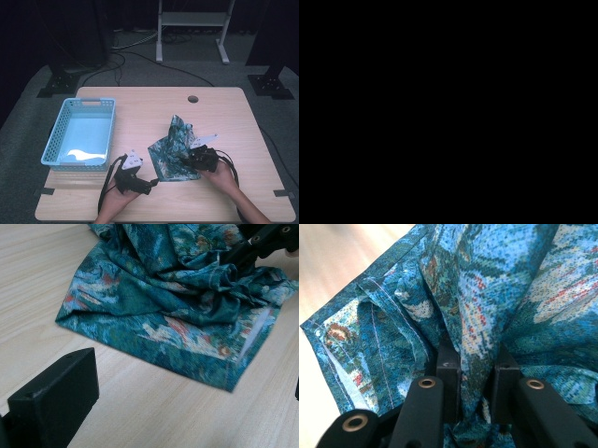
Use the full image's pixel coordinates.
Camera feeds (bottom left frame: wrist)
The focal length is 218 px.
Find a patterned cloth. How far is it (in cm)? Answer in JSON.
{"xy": [176, 307], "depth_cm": 18.0}
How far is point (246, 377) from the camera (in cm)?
15.7
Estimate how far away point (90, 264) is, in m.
0.20
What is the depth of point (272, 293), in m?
0.21
